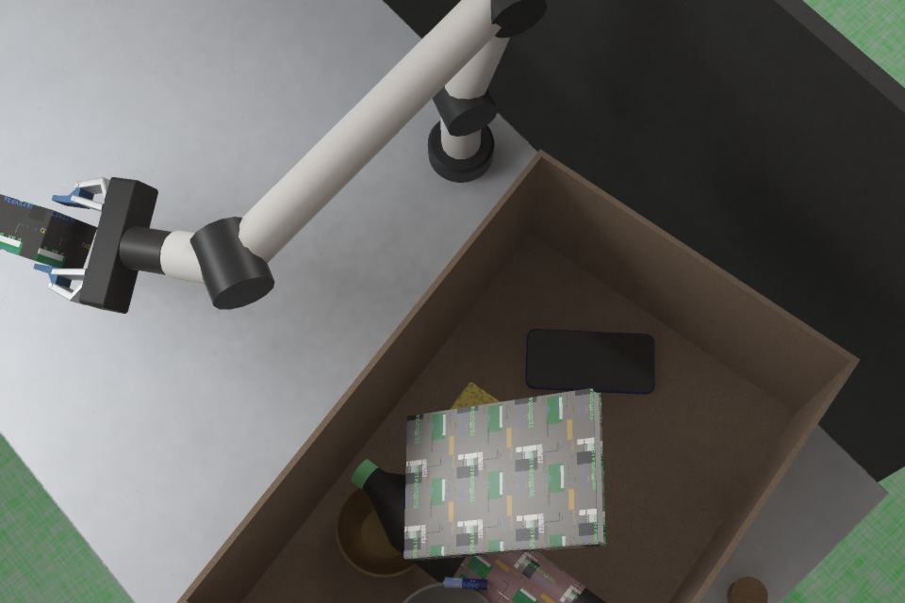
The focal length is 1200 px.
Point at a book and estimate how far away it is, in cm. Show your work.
Pixel: (505, 478)
Endpoints: (497, 402), (508, 552)
Size in pixels = √((508 - 497)² + (552 - 402)²) = 150 px
True size ≈ 15.1 cm
Depth = focal length × true size / size in pixels = 1200 × 15.1 / 150 = 120.8 cm
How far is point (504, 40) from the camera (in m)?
1.284
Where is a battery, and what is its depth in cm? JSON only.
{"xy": [466, 583], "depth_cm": 122.4}
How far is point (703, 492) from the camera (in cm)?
140.1
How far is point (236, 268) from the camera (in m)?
1.163
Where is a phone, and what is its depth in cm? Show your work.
Pixel: (590, 361)
Endpoints: (526, 358), (654, 364)
Size in pixels = √((654 - 526)² + (364 - 358)²) = 128 px
True size ≈ 15.4 cm
Depth = focal length × true size / size in pixels = 1200 × 15.4 / 128 = 144.4 cm
